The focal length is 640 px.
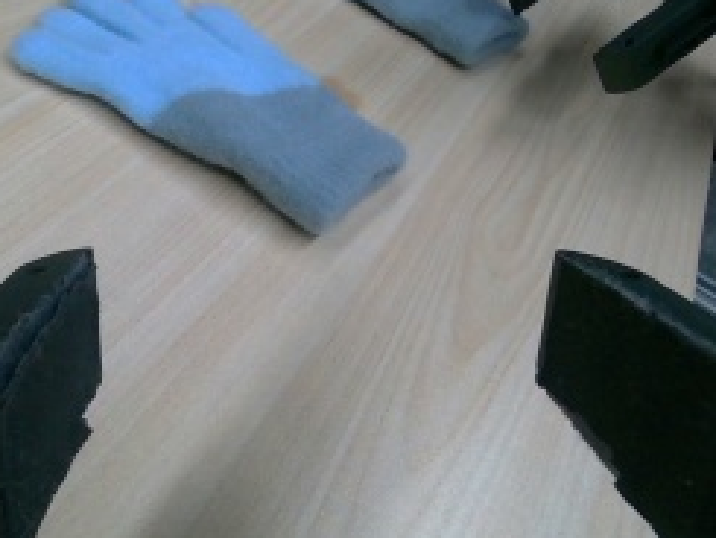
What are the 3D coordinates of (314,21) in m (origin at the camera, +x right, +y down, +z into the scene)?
(-0.020, -0.110, 0.278)

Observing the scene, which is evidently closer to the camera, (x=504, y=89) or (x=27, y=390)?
(x=27, y=390)

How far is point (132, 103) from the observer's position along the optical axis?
196 millimetres

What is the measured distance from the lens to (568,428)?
0.195 meters

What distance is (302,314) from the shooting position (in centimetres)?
18.3

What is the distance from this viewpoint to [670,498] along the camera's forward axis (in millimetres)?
81

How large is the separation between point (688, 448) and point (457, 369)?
114 mm

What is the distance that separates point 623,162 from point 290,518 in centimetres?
22.4

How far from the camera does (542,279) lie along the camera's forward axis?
0.230 m

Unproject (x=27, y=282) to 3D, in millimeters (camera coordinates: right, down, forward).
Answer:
(-43, 2, 78)

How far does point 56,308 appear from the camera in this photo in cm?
7.5

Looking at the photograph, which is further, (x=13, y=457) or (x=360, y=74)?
(x=360, y=74)

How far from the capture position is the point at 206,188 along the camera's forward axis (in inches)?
7.77

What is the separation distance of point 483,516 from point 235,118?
0.134 m

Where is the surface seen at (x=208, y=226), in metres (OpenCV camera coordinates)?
(-0.046, -0.013, 0.189)

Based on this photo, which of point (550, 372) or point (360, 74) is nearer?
point (550, 372)

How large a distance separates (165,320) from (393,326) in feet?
0.221

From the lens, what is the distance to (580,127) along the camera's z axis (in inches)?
11.88

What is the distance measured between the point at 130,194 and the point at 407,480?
113 mm

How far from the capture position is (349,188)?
199mm

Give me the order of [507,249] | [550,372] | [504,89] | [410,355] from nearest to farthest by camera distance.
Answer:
[550,372] < [410,355] < [507,249] < [504,89]

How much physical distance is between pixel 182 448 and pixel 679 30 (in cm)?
21.6

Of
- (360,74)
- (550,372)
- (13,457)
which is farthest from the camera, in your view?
(360,74)
